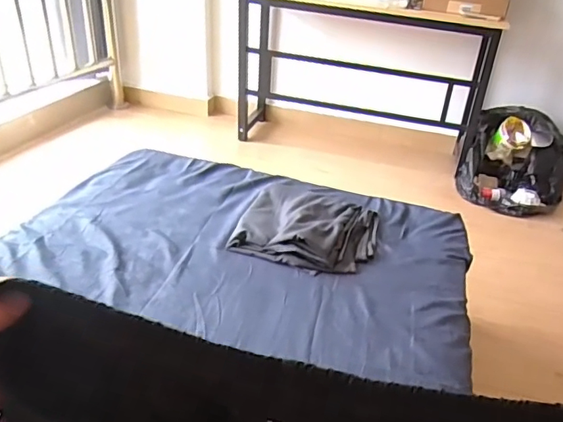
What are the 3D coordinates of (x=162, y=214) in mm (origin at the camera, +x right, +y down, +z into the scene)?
(-279, 9, 1185)

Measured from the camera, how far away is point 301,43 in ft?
7.534

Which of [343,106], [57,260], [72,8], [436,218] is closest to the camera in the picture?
[57,260]

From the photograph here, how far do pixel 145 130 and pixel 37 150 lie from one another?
0.488m

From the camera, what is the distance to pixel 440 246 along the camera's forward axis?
1.136 metres

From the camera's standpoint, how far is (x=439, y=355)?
2.802ft

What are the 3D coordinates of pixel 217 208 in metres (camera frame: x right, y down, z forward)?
(-0.154, -0.007, 1.213)

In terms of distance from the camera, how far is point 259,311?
0.927 meters

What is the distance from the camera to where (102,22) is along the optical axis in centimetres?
237.2

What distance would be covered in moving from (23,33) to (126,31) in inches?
23.12

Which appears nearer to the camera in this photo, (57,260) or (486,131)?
(57,260)

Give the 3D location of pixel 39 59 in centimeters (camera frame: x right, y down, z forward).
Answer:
(-97.9, -61.6, 208.5)

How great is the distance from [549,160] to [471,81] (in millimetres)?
481

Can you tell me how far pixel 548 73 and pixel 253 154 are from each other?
134.5cm

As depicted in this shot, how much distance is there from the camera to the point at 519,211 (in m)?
1.853

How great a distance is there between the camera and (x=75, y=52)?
2.245 m

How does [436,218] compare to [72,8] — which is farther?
[72,8]

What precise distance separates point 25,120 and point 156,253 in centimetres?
142.9

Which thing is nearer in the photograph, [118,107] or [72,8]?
[72,8]

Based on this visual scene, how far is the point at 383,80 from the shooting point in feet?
7.512

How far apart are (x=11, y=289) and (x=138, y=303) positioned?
0.710 metres

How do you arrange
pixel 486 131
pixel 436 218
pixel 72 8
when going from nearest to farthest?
pixel 436 218
pixel 486 131
pixel 72 8

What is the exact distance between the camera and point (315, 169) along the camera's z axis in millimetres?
2200
